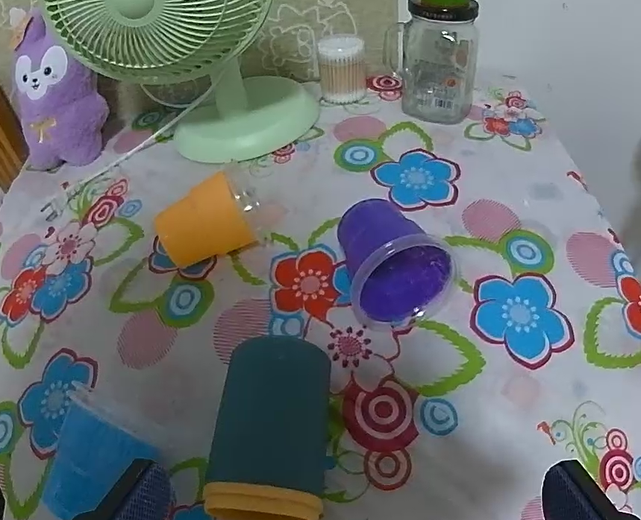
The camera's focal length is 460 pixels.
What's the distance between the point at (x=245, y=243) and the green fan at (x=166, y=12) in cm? ~20.9 cm
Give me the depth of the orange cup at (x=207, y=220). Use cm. ~35.5 cm
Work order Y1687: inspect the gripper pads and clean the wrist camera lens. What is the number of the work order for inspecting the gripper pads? The work order number is Y1687.
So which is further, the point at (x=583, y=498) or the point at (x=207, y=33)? the point at (x=207, y=33)
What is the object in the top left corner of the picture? A purple plush toy
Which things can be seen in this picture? There are orange, purple, blue and dark green cups, a green fan, a purple plush toy, a container of small sticks and a glass jar with a handle on a floral tablecloth.
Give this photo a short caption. Colorful cups on a floral tablecloth
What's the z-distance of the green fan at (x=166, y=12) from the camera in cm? ~32.1 cm
